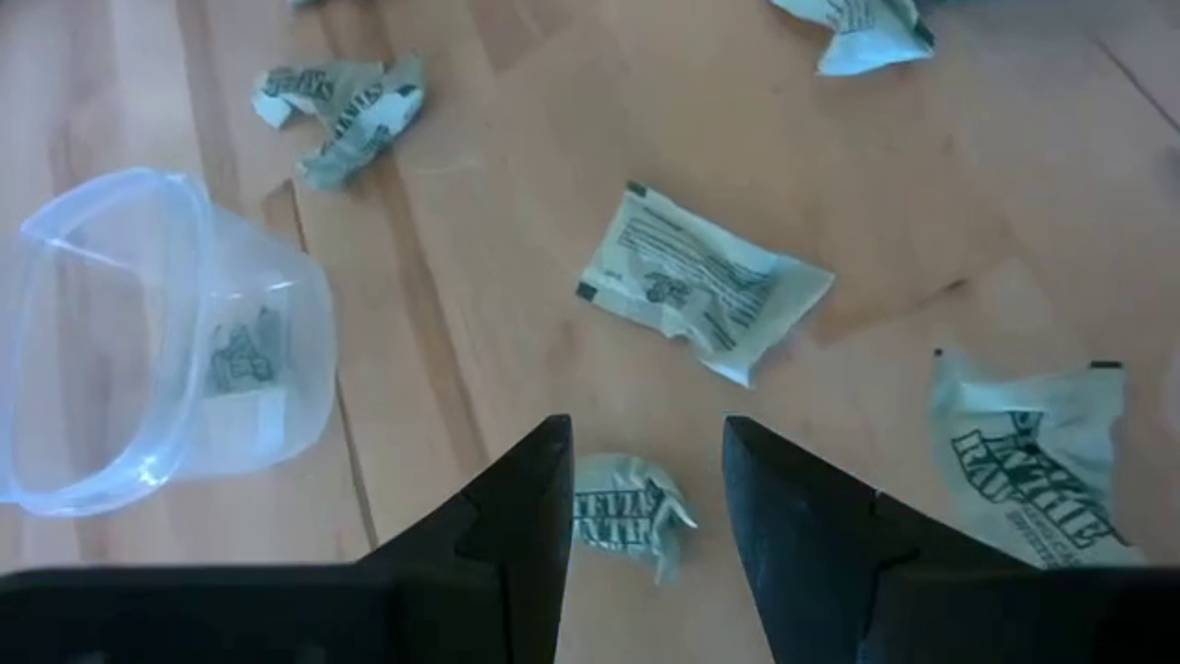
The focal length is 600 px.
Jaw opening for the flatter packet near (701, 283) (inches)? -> 1.0 in
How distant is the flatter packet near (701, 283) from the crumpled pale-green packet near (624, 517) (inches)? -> 2.2 in
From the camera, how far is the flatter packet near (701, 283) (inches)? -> 5.5 in
